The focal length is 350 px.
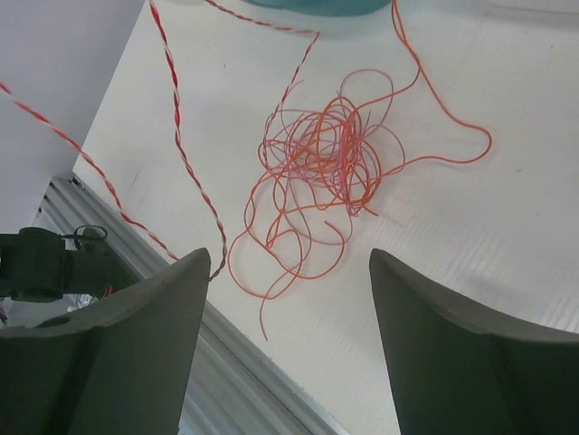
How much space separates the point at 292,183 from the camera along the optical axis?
1.259ft

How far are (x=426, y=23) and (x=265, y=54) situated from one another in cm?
19.7

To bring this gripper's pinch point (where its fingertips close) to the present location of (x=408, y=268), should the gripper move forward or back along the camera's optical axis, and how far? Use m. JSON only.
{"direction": "back", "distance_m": 0.028}

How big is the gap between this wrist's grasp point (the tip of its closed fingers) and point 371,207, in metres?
0.198

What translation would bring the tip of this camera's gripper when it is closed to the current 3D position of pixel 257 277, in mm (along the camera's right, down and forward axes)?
(-35, 43, 237)

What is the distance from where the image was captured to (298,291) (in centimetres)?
35.6

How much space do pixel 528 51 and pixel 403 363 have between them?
29.6 cm

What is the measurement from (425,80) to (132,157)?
45.1 centimetres

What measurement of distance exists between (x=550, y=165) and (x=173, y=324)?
0.285m

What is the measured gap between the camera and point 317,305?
34.1cm

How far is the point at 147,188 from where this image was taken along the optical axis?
52.8 cm

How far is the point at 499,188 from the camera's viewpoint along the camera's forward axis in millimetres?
275

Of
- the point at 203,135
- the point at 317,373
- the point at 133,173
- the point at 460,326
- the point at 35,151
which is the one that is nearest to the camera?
the point at 460,326

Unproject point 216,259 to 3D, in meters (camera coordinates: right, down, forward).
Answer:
(-0.089, 0.045, 0.425)

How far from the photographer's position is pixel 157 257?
487 mm

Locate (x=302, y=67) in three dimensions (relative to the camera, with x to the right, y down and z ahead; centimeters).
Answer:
(1.4, -17.9, 40.7)

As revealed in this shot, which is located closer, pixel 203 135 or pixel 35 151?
pixel 203 135

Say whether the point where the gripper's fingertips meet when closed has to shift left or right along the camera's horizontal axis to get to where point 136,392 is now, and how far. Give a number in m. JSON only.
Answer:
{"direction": "left", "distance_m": 0.035}

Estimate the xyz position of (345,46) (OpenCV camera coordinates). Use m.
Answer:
(0.059, -0.190, 0.380)

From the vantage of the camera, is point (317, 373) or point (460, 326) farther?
point (317, 373)

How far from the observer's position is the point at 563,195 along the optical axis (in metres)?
0.252

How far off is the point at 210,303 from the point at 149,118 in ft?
1.064

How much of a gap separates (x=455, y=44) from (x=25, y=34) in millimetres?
674

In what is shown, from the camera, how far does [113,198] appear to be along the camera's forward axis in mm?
578

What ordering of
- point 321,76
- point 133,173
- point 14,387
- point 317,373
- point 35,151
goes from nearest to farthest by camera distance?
point 14,387 → point 317,373 → point 321,76 → point 133,173 → point 35,151

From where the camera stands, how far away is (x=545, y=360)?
48 mm

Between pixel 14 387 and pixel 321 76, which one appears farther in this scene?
pixel 321 76
